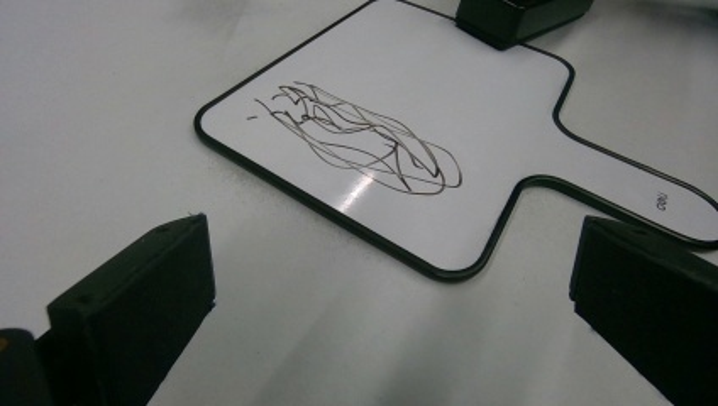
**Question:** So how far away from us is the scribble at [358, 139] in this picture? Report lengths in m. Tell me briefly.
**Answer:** The range from the camera to the scribble at [358, 139] is 0.194m.

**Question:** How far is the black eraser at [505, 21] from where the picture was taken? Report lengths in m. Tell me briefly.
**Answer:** The black eraser at [505, 21] appears at a camera distance of 0.245m.

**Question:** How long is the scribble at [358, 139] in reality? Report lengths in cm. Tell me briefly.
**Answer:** Physically, the scribble at [358, 139] is about 11.5cm in length.

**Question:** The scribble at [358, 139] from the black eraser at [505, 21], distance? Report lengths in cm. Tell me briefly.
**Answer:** The Euclidean distance from the scribble at [358, 139] to the black eraser at [505, 21] measures 14.2cm.

